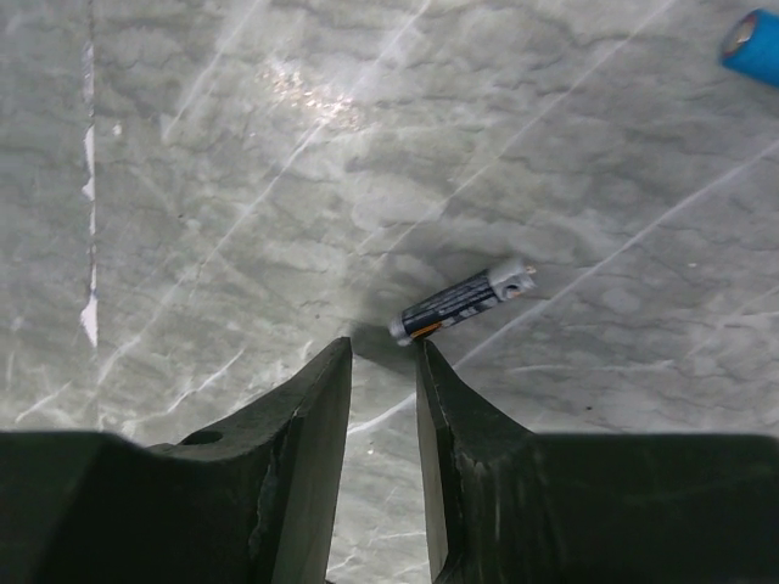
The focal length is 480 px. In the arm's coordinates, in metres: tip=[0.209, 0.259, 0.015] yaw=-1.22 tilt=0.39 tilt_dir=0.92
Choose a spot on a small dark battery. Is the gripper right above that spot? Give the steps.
Small dark battery: pixel (502, 282)
Spot straight below the gripper: (384, 342)
Gap right in the image ~ 0.034 m
Gap up in the image ~ 0.029 m
Image right, in the arm's axes = (cos(yaw), sin(yaw)) = (cos(-1.22), sin(-1.22)) = (0.344, -0.939)
Image up, in the arm's axes = (-sin(yaw), cos(yaw)) = (0.939, 0.344)
Move = gap right * image right + gap up * image up = 0.034 * (0.344, -0.939) + 0.029 * (0.939, 0.344) = (0.039, -0.022) m
New position = tip + move = (0.209, 0.259) + (0.039, -0.022) = (0.248, 0.237) m
Distance to move = sqrt(0.039**2 + (-0.022)**2) = 0.045 m
Lined up (within 0.02 m)? 0.045 >= 0.02, so no
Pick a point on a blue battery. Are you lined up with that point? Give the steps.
Blue battery: pixel (750, 48)
Spot straight below the gripper: (384, 342)
Gap right in the image ~ 0.074 m
Gap up in the image ~ 0.085 m
Image right, in the arm's axes = (cos(yaw), sin(yaw)) = (cos(-1.22), sin(-1.22)) = (0.344, -0.939)
Image up, in the arm's axes = (-sin(yaw), cos(yaw)) = (0.939, 0.344)
Move = gap right * image right + gap up * image up = 0.074 * (0.344, -0.939) + 0.085 * (0.939, 0.344) = (0.105, -0.040) m
New position = tip + move = (0.209, 0.259) + (0.105, -0.040) = (0.314, 0.219) m
Distance to move = sqrt(0.105**2 + (-0.040)**2) = 0.112 m
Lined up (within 0.02 m)? 0.112 >= 0.02, so no
